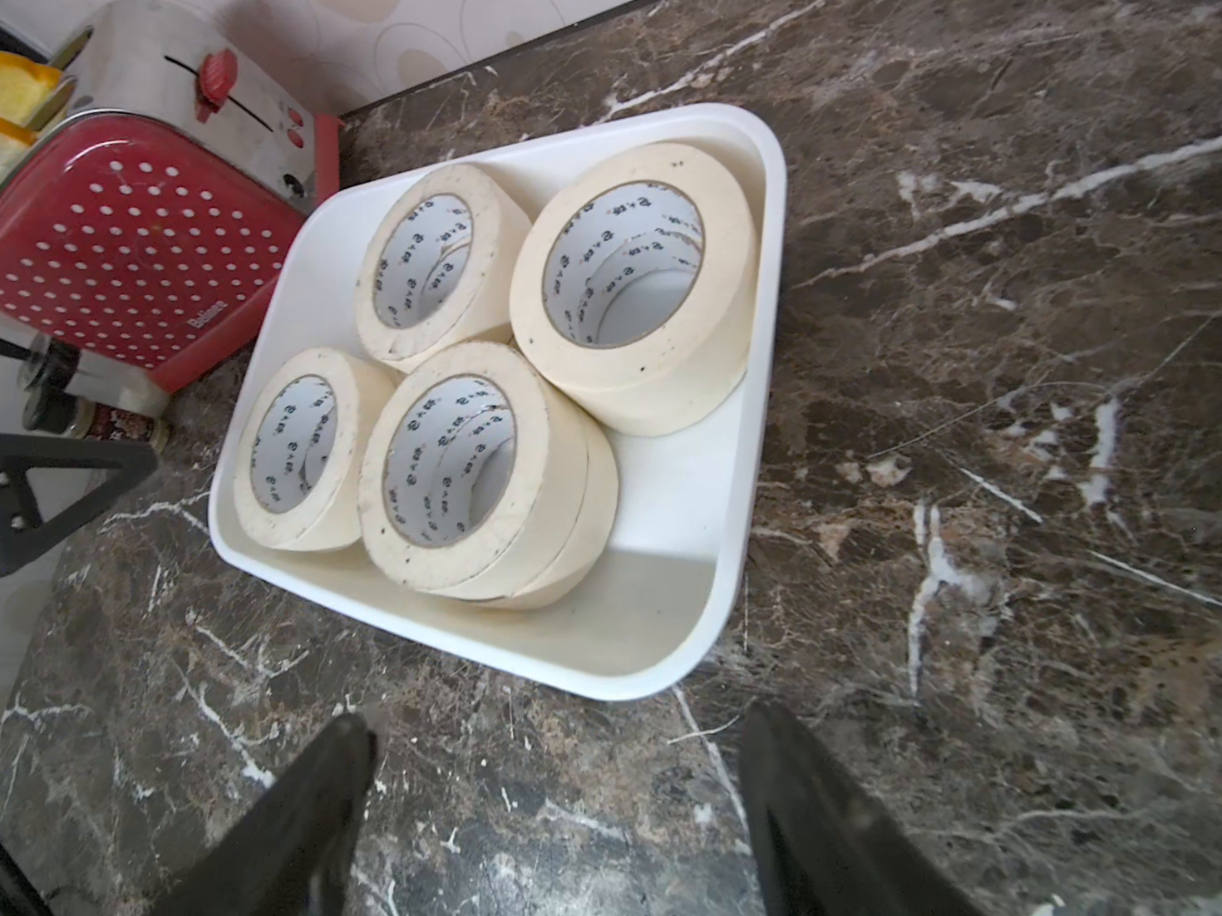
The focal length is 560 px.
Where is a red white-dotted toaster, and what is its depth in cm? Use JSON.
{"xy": [127, 243], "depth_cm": 42.3}
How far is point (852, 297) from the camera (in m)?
0.273
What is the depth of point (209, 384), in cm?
56.6
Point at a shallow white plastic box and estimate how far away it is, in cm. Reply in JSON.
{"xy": [692, 465], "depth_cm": 28.7}
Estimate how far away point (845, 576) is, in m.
0.242
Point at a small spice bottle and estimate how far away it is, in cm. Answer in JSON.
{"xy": [61, 413], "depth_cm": 50.5}
